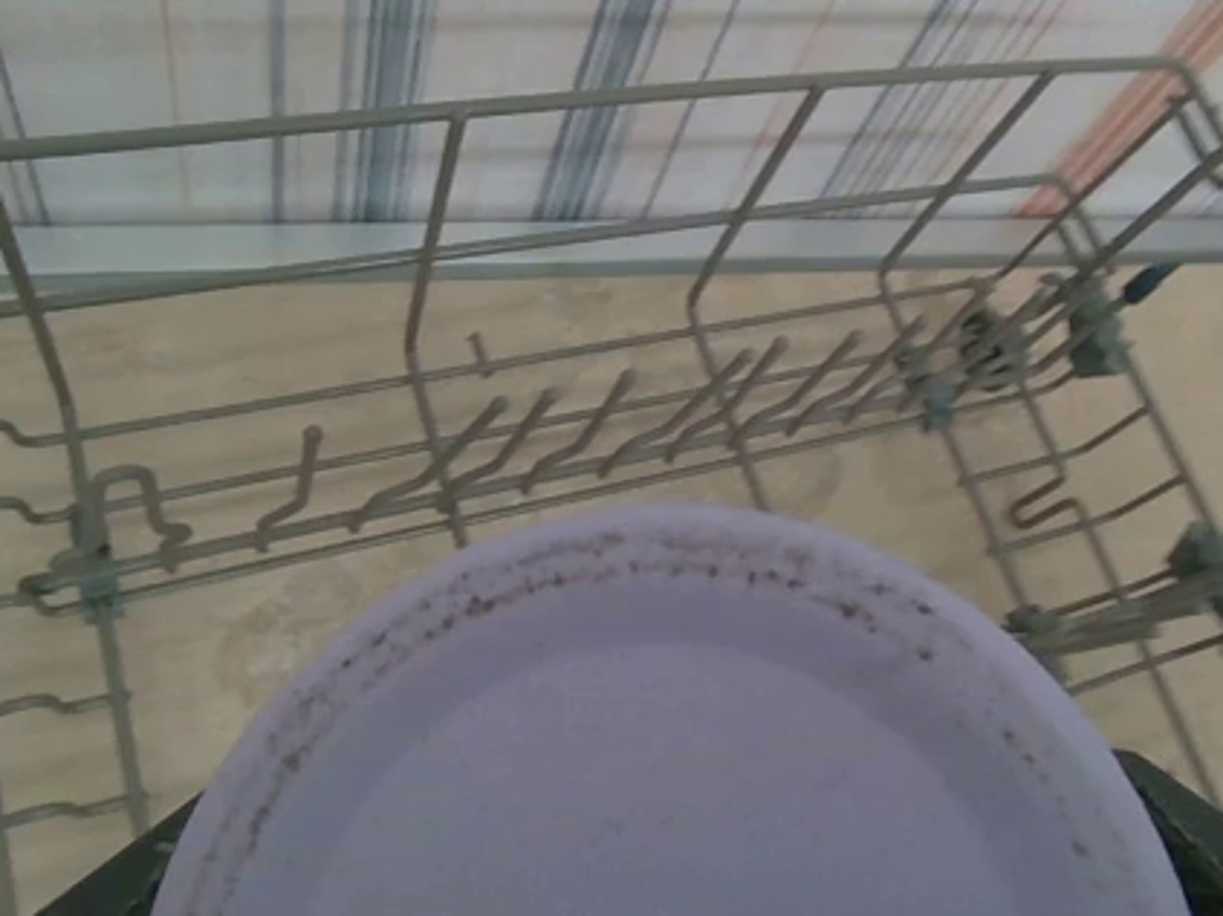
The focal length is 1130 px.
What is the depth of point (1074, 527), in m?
0.488
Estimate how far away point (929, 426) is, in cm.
48.6
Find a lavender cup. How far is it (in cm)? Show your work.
Position in the image: (669, 839)
Opposite edges: (195, 816), (1146, 816)
Span in the image = 1146 - 195 = 951 px
Actual span: about 6.2 cm
Depth = focal length * actual span / span in the image = 1130 * 6.2 / 951 = 7.4 cm
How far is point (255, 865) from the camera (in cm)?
7.1
